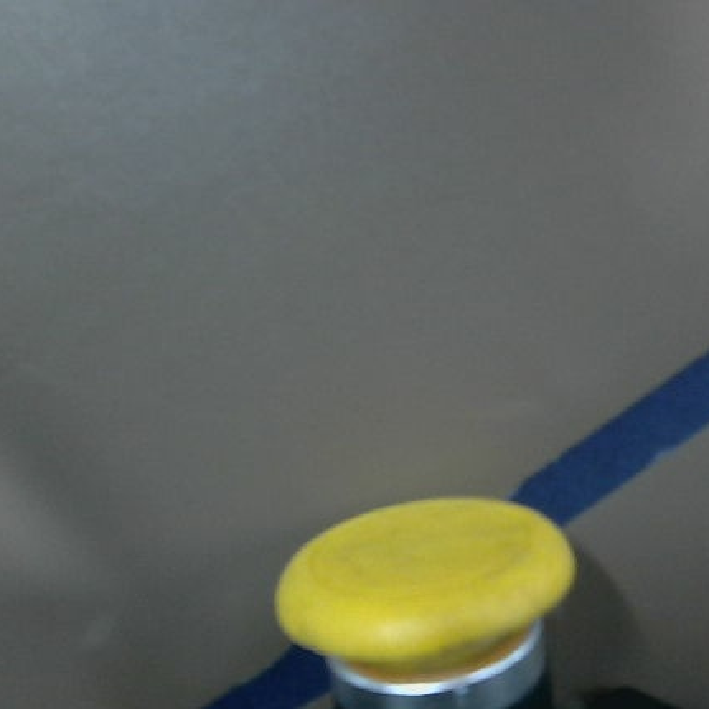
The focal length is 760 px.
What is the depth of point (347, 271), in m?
0.121
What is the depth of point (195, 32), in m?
0.115
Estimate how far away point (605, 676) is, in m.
0.132
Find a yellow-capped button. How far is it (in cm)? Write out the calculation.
Pixel: (429, 584)
Edges: (279, 614), (572, 556)
Span in the image = sqrt((572 - 279)**2 + (614 - 556)**2) = 299 px
Physical span ~ 4.4 cm
Depth = focal length * physical span / span in the image = 760 * 4.4 / 299 = 11.2 cm
